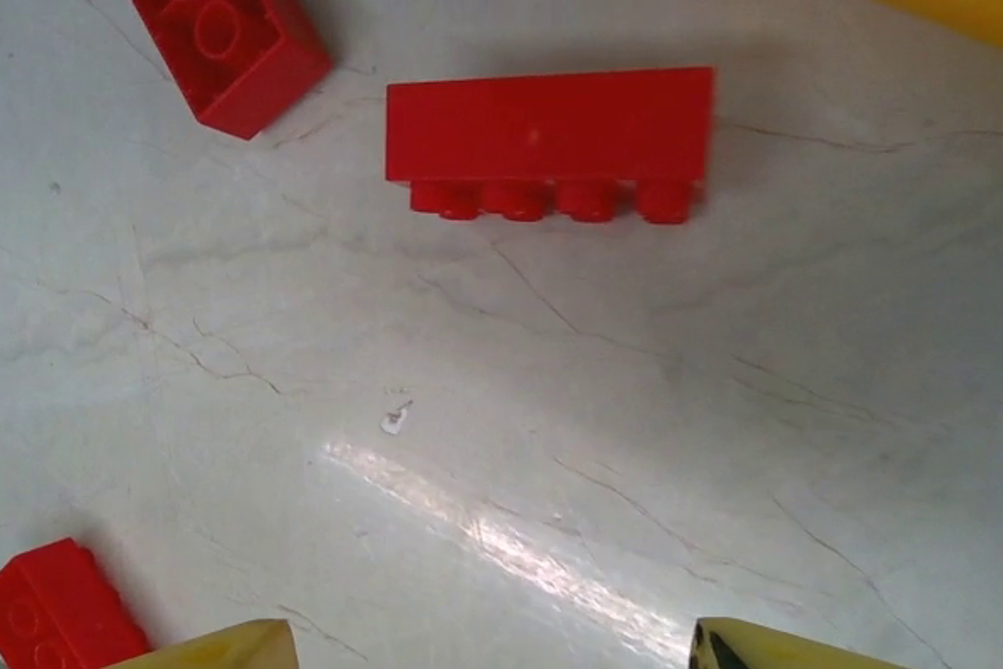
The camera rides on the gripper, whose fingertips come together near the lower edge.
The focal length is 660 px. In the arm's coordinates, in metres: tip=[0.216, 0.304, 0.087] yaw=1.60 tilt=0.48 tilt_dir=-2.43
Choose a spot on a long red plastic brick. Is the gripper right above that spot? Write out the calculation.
Long red plastic brick: at (550, 126)
Where the gripper would land: (585, 520)
Gap right in the image ≈ -0.001 m
Gap up in the image ≈ 0.085 m
Image right, in the arm's axes = (cos(yaw), sin(yaw)) = (cos(1.60), sin(1.60)) = (-0.029, 1.000)
Image up, in the arm's axes = (-sin(yaw), cos(yaw)) = (-1.000, -0.029)
Move = gap right * image right + gap up * image up = -0.001 * (-0.029, 1.000) + 0.085 * (-1.000, -0.029) = (-0.085, -0.003) m
New position = tip + move = (0.216, 0.304) + (-0.085, -0.003) = (0.131, 0.301) m
Distance to move = sqrt((-0.085)^2 + (-0.003)^2) = 0.085 m
Lined up (within 0.02 m)? 0.085 >= 0.02, so no
